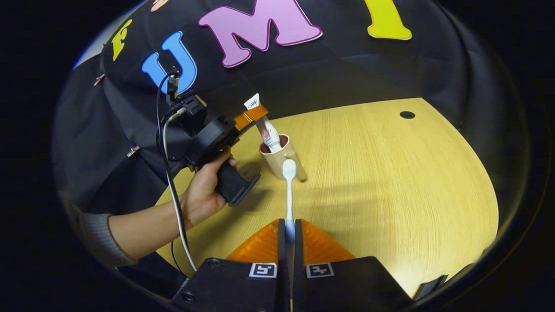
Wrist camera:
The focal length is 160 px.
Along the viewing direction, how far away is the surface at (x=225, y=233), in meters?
0.321 m.
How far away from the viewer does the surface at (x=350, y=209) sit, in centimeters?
26.0 cm.
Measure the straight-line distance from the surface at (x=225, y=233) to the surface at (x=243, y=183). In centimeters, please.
18.8 cm.
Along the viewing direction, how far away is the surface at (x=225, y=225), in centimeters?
34.2 cm.
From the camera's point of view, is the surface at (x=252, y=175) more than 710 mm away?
No.
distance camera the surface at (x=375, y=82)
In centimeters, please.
43.1 cm.
